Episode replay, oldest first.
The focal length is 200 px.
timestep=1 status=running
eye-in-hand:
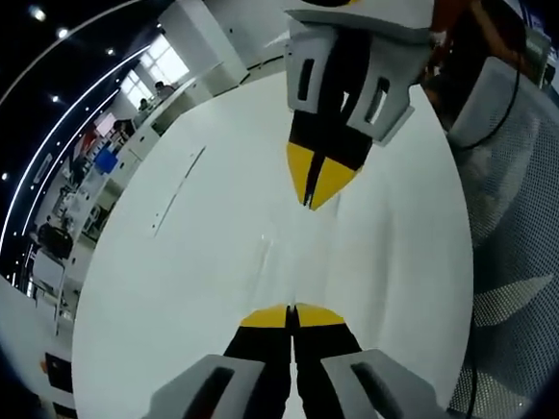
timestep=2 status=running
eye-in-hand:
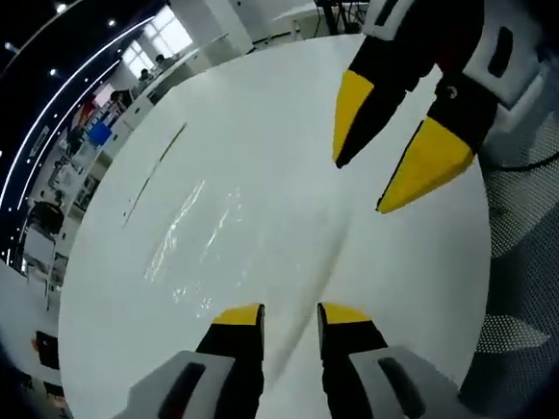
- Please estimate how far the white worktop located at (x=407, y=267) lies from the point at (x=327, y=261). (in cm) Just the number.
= 7.1
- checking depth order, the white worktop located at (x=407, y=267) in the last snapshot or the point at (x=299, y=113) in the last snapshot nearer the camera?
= white worktop located at (x=407, y=267) in the last snapshot
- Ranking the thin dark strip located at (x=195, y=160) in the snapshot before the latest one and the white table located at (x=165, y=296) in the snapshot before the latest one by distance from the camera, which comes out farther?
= thin dark strip
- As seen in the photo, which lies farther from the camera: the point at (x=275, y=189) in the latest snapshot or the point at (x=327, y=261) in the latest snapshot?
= point at (x=275, y=189) in the latest snapshot
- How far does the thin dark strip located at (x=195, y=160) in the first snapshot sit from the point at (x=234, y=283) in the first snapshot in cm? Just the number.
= 39.5
